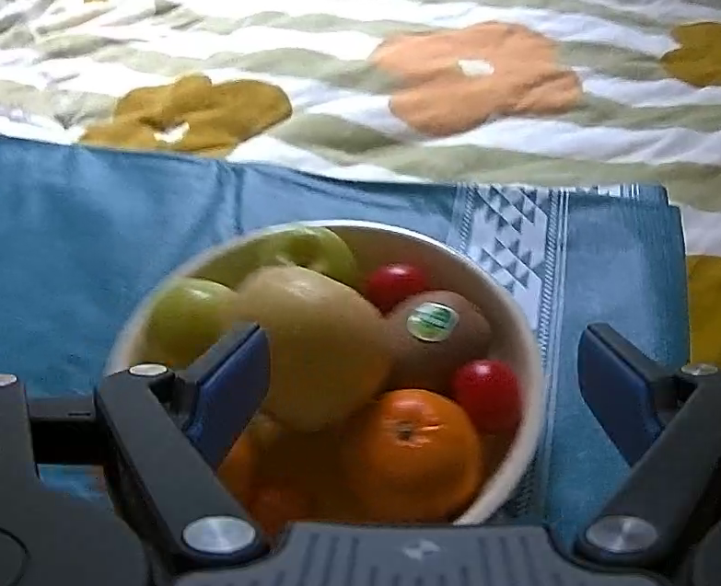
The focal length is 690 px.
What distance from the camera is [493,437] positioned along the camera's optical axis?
0.29m

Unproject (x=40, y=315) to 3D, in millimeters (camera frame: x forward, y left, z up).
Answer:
(391, 196, -20)

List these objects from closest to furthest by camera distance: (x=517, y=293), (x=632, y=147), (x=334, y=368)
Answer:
1. (x=334, y=368)
2. (x=517, y=293)
3. (x=632, y=147)

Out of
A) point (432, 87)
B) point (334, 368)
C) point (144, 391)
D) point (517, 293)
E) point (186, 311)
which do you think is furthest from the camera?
point (432, 87)

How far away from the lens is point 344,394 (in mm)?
276

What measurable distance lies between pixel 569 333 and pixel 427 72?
62.1 centimetres

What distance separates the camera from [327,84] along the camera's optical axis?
88.2 centimetres

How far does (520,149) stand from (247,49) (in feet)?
1.46

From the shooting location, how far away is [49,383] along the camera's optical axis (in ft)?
1.17

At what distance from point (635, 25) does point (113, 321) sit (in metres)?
0.92

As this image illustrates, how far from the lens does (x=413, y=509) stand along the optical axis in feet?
0.88

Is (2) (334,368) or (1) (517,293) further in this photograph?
(1) (517,293)

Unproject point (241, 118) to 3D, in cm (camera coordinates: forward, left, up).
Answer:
(85.0, 15.4, 22.0)

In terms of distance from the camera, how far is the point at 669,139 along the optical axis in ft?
2.48

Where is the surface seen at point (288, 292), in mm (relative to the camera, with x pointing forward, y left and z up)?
(275, 29, 0)

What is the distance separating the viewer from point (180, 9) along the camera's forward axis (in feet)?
3.59

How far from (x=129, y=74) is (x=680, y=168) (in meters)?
0.79

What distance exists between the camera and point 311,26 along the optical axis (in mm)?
1000

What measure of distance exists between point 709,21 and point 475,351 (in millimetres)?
941

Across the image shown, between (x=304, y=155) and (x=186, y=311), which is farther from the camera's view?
(x=304, y=155)

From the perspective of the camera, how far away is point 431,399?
0.28 metres

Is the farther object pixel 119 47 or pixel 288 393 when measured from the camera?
pixel 119 47

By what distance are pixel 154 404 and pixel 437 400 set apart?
206 millimetres
